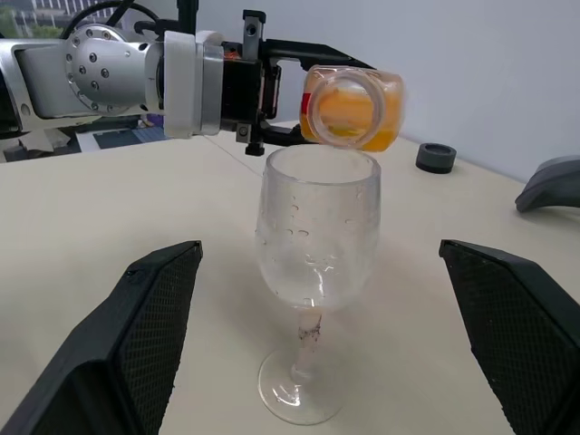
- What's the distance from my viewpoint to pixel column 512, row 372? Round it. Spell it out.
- seven centimetres
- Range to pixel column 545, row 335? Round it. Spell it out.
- six centimetres
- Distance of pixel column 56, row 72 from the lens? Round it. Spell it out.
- twenty-four centimetres
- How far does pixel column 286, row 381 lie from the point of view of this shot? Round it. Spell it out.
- twenty-seven centimetres
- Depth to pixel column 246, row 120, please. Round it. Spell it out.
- twenty-three centimetres
